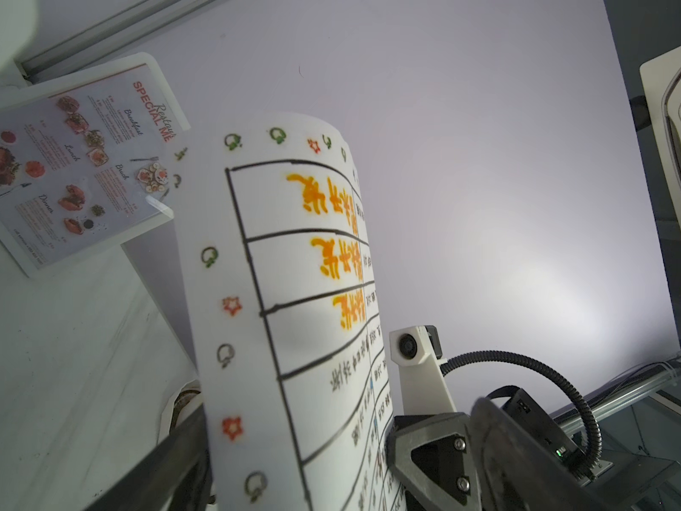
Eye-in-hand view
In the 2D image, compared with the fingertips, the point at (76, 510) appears lower.
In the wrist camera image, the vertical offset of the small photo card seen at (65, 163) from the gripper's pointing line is 28 mm up.
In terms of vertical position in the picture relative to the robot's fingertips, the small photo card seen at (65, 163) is further up.
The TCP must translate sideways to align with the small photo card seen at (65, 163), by 314 mm left.
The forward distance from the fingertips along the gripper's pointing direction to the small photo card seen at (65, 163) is 258 mm.
